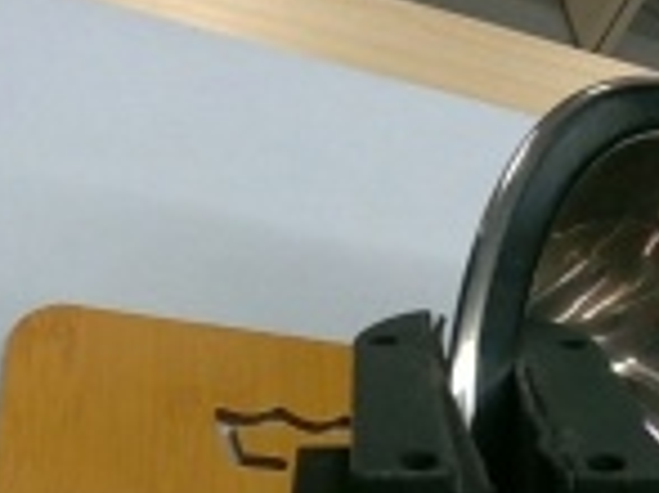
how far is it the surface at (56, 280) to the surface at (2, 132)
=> 2.1 inches
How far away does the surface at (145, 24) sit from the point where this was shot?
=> 12.6 inches
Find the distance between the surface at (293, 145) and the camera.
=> 11.9 inches
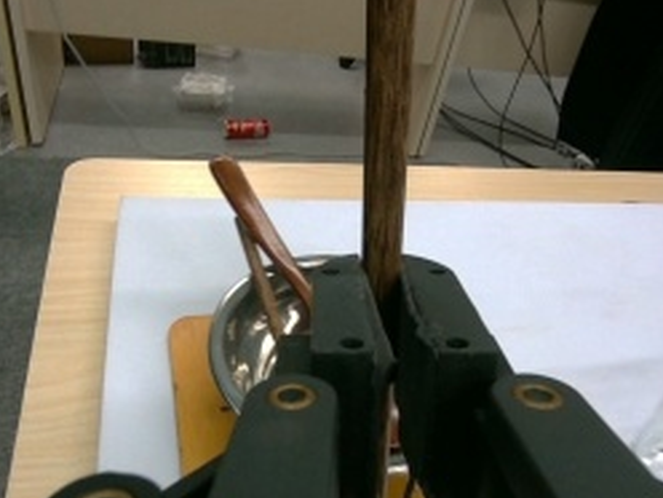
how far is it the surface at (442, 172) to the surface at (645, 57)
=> 49.5 inches
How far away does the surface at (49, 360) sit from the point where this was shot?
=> 12.9 inches
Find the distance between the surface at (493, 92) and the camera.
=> 101.7 inches
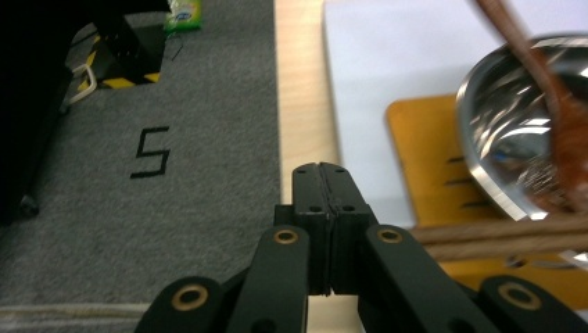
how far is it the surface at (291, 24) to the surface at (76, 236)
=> 37.5 inches
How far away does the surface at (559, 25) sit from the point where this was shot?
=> 9.4 inches
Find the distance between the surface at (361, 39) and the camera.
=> 9.9 inches
